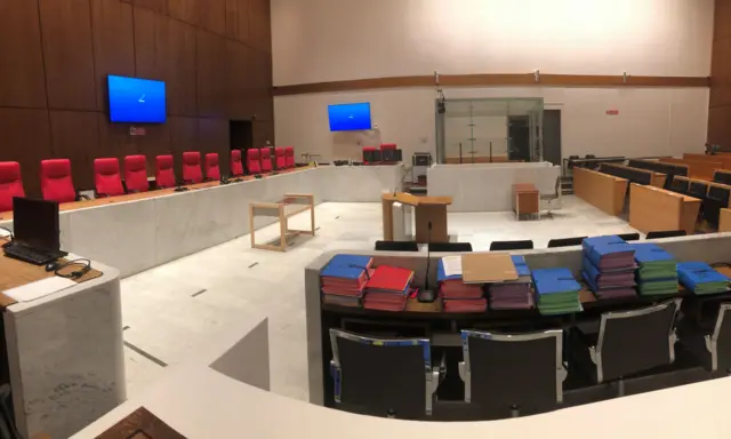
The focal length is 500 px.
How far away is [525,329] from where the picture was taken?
2.92m

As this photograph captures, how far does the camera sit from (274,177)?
30.5ft

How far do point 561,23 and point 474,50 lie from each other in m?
2.39

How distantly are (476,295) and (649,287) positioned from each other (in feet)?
3.51

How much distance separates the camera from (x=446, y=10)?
13516 mm

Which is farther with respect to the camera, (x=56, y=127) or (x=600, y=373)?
(x=56, y=127)

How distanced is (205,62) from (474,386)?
10.9 m

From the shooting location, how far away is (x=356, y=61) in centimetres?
1407

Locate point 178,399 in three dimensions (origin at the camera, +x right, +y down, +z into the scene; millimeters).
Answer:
(-454, 438, 1215)

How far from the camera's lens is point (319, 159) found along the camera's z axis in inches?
584

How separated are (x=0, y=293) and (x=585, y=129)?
1428cm

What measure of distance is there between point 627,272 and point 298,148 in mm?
12770

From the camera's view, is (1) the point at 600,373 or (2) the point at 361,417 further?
(1) the point at 600,373

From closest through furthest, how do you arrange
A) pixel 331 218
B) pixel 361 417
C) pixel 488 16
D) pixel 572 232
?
1. pixel 361 417
2. pixel 572 232
3. pixel 331 218
4. pixel 488 16

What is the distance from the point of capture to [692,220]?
6.97 m

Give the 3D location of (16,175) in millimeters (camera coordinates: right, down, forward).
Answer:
(-4057, -511, 5805)

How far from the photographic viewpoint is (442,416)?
2.78 m

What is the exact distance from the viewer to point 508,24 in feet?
43.9

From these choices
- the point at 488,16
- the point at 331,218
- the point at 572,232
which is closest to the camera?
the point at 572,232

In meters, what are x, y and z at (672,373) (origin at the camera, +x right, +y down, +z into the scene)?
(1.93, 0.97, 3.14)

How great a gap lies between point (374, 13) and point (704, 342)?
12.8 m

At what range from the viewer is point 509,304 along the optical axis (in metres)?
2.67

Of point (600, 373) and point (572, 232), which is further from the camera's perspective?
point (572, 232)
